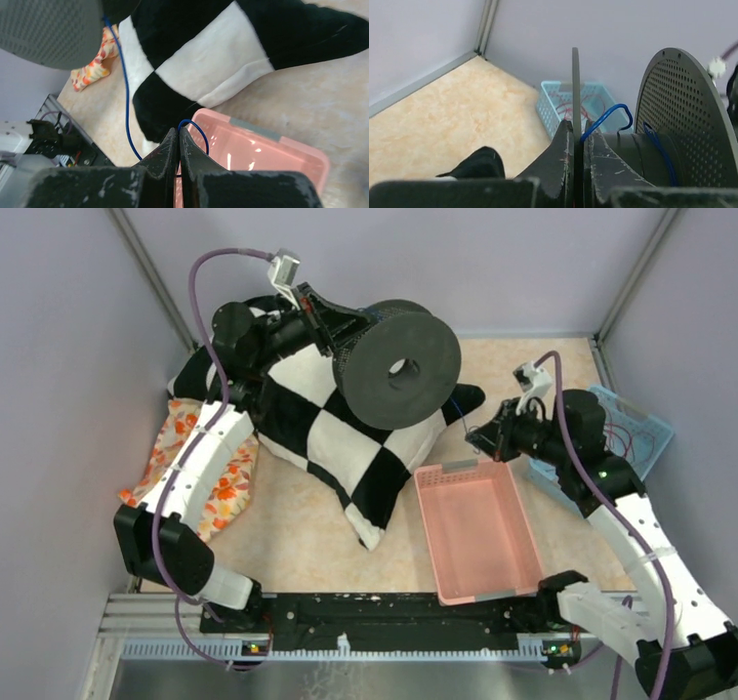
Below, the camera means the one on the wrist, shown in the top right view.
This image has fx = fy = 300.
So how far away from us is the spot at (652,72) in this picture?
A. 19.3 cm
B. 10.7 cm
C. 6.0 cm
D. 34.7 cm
A
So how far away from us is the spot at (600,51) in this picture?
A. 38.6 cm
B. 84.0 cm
B
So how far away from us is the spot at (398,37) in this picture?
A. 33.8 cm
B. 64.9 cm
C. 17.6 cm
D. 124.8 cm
B
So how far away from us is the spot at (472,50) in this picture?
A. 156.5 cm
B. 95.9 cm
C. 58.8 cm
B
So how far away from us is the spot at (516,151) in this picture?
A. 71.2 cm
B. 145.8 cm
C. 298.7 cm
A
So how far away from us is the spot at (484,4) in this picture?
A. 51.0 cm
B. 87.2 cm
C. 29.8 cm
B
